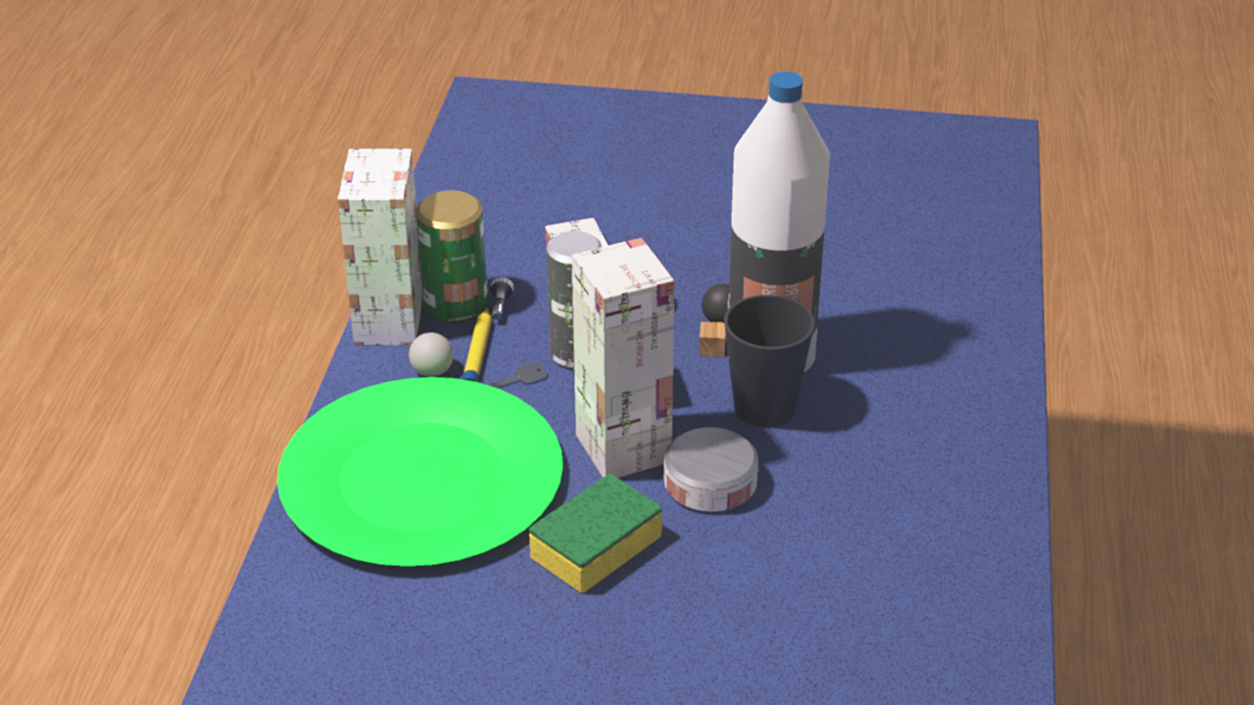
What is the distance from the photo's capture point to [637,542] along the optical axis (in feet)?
5.603

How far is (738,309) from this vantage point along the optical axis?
183.8 cm

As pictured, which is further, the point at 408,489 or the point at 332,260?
the point at 332,260

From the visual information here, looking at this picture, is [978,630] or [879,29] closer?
[978,630]

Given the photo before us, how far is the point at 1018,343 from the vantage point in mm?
1957

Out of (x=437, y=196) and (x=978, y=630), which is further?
(x=437, y=196)

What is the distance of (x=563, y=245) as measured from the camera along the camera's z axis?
1.859 m

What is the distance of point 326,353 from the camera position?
2996 mm

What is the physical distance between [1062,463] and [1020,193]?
73.0cm

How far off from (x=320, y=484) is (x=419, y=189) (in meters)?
0.504

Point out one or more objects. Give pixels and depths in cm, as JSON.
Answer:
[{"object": "marker", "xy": [477, 347], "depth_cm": 192.9}, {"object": "key", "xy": [524, 375], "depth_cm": 191.2}]

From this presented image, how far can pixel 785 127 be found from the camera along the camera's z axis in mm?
1759

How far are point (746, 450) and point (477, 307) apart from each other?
0.359 metres

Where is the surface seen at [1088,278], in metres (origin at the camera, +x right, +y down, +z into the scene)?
(0.744, -0.119, 3.148)

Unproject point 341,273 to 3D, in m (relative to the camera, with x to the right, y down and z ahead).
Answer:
(-0.462, -0.128, 3.162)

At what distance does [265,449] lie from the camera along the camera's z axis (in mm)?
2818

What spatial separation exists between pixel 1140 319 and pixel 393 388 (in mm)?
1570

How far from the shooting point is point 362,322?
1.937 m
